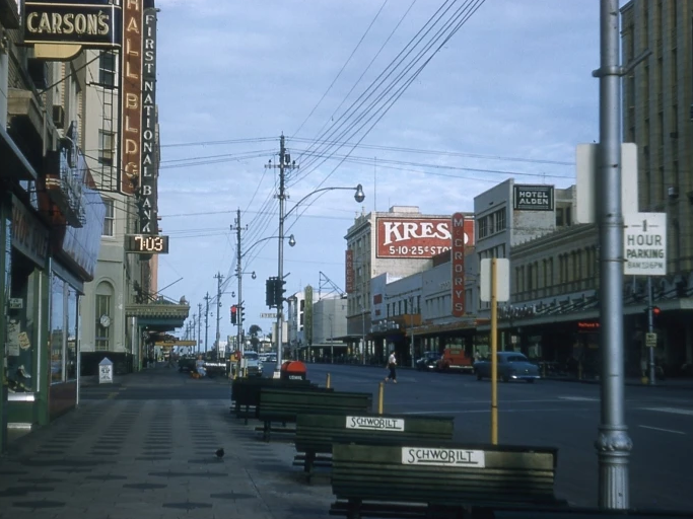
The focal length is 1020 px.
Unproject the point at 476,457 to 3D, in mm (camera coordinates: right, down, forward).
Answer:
(1095, 1672, 8577)

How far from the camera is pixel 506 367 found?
50152 mm

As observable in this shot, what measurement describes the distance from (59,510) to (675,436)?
13.5 m

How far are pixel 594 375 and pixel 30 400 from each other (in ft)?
144

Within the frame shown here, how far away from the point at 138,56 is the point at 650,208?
3294 centimetres

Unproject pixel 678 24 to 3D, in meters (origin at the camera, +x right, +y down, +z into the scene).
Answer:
(17.41, -12.32, 53.52)

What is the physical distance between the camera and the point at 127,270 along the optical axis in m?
59.1

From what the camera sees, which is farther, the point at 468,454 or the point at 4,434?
the point at 4,434

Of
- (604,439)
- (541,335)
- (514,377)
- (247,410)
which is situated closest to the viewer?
(604,439)

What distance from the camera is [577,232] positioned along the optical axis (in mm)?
65946

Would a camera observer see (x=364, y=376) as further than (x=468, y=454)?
Yes

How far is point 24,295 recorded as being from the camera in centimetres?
2004

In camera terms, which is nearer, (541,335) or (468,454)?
(468,454)

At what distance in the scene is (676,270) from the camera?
53.5 metres

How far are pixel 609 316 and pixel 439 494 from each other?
6.91 feet

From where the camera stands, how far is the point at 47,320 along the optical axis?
20837mm

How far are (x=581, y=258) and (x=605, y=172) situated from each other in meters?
59.8

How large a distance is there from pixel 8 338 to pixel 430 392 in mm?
21893

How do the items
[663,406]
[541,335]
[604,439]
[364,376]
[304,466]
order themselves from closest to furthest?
[604,439] → [304,466] → [663,406] → [364,376] → [541,335]

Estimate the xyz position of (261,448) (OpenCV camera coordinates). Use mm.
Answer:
(-1453, 3225, 17310)

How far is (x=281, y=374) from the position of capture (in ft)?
102

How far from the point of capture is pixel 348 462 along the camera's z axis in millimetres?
8778

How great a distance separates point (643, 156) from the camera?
58.8 metres
